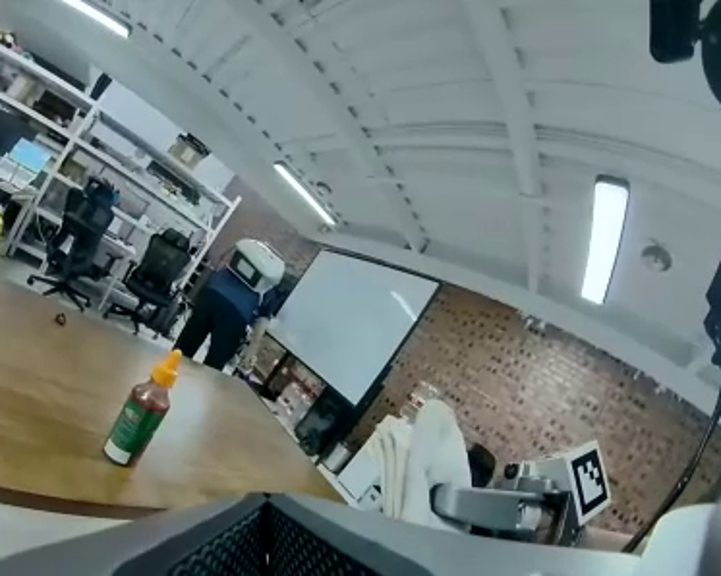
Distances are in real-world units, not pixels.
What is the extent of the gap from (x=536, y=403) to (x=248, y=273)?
2.857 m

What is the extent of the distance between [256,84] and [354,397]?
3.307 m

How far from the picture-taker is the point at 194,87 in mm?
2970

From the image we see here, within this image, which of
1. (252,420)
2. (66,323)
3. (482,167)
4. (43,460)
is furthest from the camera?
(482,167)

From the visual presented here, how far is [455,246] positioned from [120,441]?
4055 mm

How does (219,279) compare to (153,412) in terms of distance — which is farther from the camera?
(219,279)

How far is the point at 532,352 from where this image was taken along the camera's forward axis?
2986 millimetres

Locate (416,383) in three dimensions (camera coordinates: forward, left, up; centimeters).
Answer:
(325.9, -66.2, -104.5)

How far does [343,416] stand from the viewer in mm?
2895

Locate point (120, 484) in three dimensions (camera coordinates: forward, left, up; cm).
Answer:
(22.2, 28.5, -23.8)

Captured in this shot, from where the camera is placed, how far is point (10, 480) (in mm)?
106

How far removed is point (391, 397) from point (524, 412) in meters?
1.402

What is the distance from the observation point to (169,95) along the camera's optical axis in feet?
9.949

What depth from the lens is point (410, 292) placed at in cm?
191.0

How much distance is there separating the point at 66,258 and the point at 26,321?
7.034 ft

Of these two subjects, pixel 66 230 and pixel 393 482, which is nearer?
pixel 393 482

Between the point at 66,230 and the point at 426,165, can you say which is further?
the point at 426,165

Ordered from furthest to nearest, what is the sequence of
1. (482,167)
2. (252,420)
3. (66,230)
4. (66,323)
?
(482,167) > (66,230) > (252,420) > (66,323)

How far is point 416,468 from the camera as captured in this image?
0.742 feet

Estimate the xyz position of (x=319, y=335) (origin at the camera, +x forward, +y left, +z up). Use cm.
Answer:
(204.7, 27.9, -33.0)

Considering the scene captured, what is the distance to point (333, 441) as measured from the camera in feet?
9.121

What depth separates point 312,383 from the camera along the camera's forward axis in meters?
3.274

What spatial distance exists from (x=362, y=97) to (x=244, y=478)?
2.927 meters
